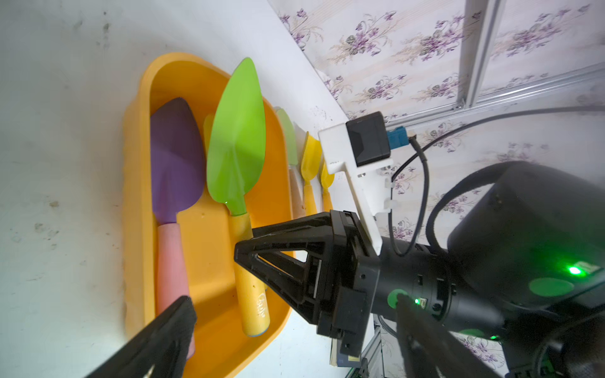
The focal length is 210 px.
On which side, left or right, of the fingers is the purple shovel near 175,153? Answer: left
on the wrist cam picture how far up or down is the purple shovel near 175,153 from where the fingers aim
[centimetres] Answer: up 2.2
Robot, how far forward along the tool axis is the purple shovel near 175,153 from your fingertips, in centimetres? Answer: 13.3
